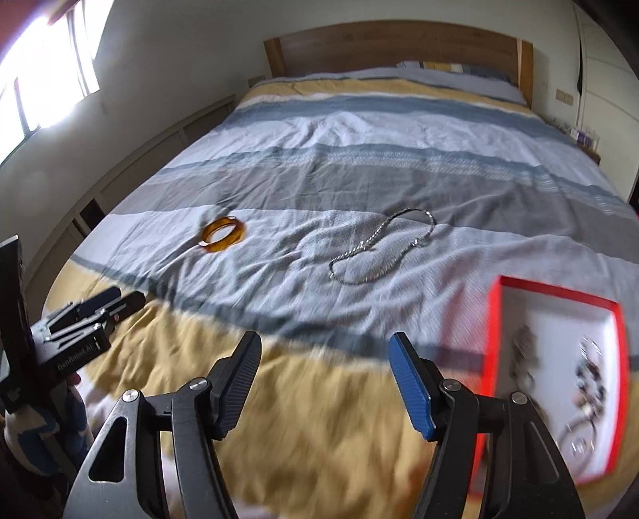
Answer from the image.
Estimate the camera's range to the point at column 466, row 339.
Answer:
203 millimeters
Nearer to camera: the point at column 226, row 209, or the point at column 209, row 303?
Answer:
The point at column 209, row 303
From where this photo was taken, how far away is the point at column 363, row 247?
Answer:
300 millimeters
Please report the distance between the lens and the point at column 231, row 86.
Answer:
1551 millimeters
Looking at this photo, what's the depth of the point at column 325, row 187?
Answer:
399 millimeters
i need the depth for the point at column 451, row 305
Answer:
229 millimeters
